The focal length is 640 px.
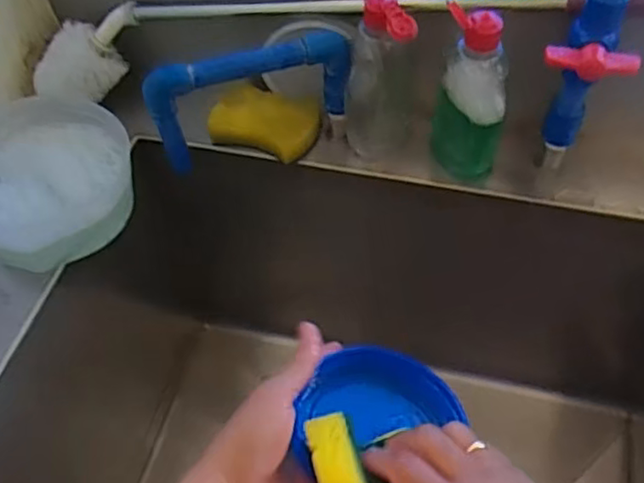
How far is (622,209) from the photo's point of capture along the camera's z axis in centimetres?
57.7

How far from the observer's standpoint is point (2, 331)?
20.99 inches

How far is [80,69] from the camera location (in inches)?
24.99

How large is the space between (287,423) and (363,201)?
499mm

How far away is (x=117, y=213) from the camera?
1.872 ft

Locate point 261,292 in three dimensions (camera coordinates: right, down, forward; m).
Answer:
(-0.090, 0.075, 0.951)

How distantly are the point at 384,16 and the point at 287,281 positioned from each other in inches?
20.08

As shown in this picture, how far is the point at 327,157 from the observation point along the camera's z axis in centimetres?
64.5

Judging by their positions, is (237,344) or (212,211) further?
(237,344)

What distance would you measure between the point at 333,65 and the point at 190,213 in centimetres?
32.3

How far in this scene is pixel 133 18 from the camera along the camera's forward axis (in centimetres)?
62.1

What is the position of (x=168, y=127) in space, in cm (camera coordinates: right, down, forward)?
(-13.6, -10.1, 56.9)

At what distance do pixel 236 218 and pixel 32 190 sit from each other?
31.5cm

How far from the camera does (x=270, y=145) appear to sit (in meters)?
0.618

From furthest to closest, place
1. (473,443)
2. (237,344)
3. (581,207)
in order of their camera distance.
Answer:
1. (237,344)
2. (581,207)
3. (473,443)

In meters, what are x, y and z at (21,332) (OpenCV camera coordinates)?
(-0.245, 0.074, 0.523)

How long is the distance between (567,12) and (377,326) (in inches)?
23.39

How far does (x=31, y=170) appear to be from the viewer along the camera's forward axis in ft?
1.902

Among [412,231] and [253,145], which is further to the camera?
[412,231]

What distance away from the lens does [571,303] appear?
90.8 cm

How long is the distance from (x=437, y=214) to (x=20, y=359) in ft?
1.835

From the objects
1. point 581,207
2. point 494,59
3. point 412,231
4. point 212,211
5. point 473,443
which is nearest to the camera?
point 473,443

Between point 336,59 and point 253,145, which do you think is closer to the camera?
point 336,59
